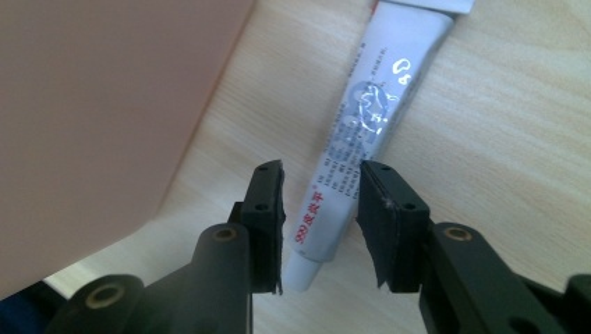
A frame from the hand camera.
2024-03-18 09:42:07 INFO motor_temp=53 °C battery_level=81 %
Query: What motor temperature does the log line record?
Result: The log line records a motor temperature of 53 °C.
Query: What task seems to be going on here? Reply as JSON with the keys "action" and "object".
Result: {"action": "grasping or releasing", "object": "white tube"}
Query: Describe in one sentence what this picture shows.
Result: Two black gripper jaws are positioned around the lower end of a white tube with printed text, lying on a light wood-grain surface beside a plain pinkish-brown object.
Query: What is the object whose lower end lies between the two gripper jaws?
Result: It is a white tube with red and dark printing on it.
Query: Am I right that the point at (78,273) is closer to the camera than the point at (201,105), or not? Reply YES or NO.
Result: NO.
